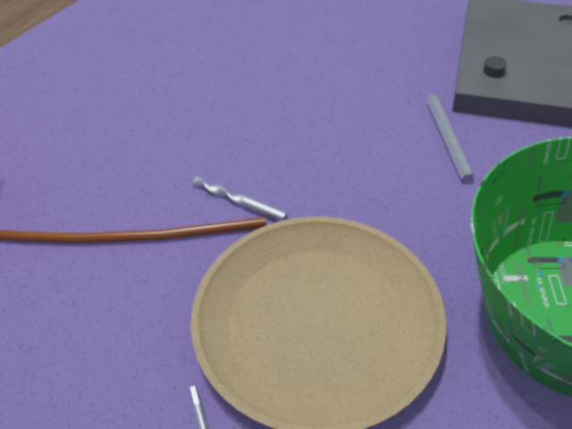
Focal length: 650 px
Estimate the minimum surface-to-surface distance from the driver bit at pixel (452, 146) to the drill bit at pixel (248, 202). Approximately 115 millimetres.
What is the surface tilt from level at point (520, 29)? Approximately 0°.
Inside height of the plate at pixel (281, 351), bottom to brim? Approximately 10 millimetres.
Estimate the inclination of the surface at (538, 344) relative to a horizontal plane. Approximately 74°.
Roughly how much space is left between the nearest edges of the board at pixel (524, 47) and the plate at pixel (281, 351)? Approximately 137 millimetres.
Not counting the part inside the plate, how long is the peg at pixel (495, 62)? Approximately 8 millimetres.
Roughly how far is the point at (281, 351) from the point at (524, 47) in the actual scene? Approximately 306 millimetres.
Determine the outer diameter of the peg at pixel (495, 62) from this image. Approximately 15 millimetres.
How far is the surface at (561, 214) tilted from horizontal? Approximately 73°.
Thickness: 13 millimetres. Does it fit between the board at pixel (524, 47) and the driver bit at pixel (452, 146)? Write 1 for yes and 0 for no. 0
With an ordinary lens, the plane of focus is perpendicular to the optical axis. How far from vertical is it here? Approximately 49°.
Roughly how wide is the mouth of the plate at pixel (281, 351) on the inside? Approximately 127 millimetres.
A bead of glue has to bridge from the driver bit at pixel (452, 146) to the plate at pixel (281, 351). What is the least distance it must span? Approximately 76 millimetres.
